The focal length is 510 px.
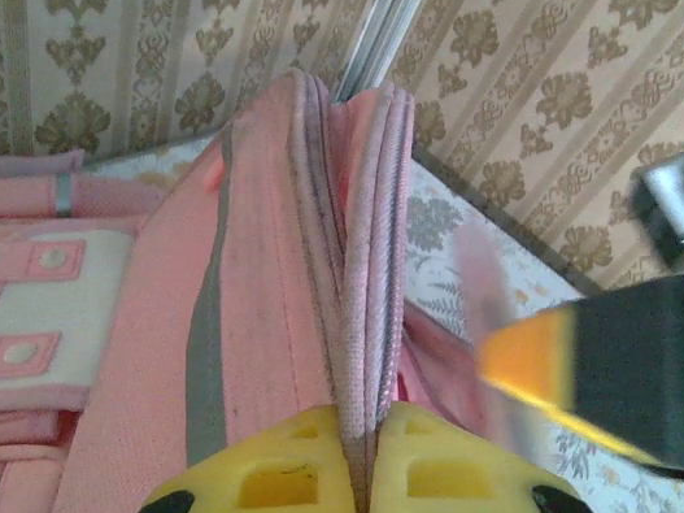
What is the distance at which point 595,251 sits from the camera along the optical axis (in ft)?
2.144

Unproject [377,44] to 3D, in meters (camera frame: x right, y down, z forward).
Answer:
(0.049, -0.295, 0.696)

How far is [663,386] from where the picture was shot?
0.491 ft

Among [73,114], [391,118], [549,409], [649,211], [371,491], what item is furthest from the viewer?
[73,114]

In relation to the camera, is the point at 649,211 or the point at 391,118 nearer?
the point at 391,118

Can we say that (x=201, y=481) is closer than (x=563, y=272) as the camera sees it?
Yes

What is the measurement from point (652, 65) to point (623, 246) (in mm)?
217

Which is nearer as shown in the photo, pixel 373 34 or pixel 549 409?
pixel 549 409

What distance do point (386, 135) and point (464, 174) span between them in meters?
0.650

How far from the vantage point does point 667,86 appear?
0.537 meters

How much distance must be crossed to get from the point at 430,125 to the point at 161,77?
389 mm

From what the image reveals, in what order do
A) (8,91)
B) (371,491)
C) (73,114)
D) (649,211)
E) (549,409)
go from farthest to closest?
(73,114) > (8,91) > (649,211) > (549,409) > (371,491)

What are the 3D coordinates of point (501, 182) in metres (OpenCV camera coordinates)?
(0.222, -0.103, 0.695)

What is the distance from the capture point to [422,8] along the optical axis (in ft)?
2.188

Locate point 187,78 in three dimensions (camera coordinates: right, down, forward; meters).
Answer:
(-0.155, -0.178, 0.505)

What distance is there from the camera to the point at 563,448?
1.433 ft

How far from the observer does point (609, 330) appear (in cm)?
16.3

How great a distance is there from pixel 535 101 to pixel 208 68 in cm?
39.7

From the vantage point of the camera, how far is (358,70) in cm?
72.7

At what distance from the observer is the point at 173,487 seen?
0.066 m

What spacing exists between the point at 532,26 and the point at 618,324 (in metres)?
0.544

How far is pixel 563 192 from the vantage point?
0.649 meters

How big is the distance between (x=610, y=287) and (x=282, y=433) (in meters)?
0.685
